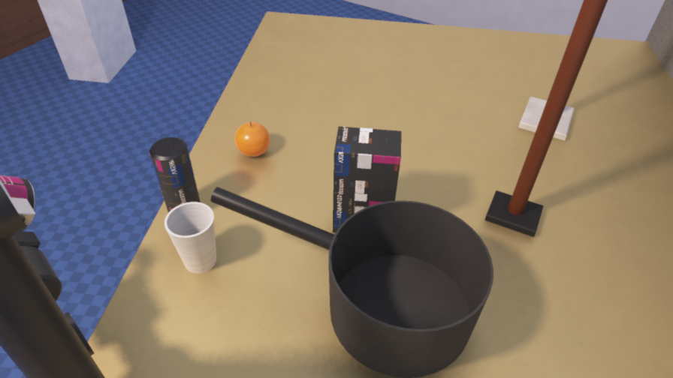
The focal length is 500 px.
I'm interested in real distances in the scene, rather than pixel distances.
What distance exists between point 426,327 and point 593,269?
11.16 inches

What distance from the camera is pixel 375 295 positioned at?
0.709 metres

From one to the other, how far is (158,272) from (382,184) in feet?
1.150

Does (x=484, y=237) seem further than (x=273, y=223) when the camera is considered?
Yes

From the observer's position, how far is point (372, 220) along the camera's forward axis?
698 mm

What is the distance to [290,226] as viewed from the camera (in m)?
0.642

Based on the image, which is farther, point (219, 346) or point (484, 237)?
point (484, 237)

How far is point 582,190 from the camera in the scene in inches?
34.50

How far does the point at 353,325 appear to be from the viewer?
1.946ft

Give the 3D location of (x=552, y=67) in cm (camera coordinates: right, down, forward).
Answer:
(50.2, -28.2, 117.4)

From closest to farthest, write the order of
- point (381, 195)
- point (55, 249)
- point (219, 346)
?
1. point (219, 346)
2. point (381, 195)
3. point (55, 249)

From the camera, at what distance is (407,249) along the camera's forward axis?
75.0 cm

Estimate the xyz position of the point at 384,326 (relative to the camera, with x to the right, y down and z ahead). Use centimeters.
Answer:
(5.2, 15.1, 55.2)

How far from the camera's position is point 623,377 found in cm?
63.3

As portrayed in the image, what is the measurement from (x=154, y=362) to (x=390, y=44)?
91.0cm

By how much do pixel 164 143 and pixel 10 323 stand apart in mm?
455

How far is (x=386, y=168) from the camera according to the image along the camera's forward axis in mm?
692
